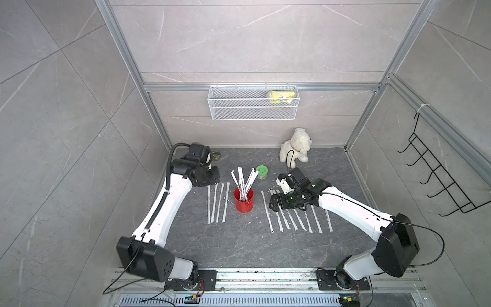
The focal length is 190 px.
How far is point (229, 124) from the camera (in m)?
1.142
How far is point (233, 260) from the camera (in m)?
0.802
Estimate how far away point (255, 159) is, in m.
1.175
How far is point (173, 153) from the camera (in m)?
0.568
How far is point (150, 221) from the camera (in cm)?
42.5
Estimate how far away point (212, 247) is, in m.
0.837
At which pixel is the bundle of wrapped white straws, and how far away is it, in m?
(243, 187), 0.896 m
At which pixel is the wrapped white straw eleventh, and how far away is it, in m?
(216, 185), 1.039 m
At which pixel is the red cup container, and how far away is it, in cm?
(244, 207), 88.7 cm
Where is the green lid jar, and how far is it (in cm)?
(263, 170), 105.0 cm
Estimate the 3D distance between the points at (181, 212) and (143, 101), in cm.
60.9
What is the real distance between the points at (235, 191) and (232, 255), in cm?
27.9
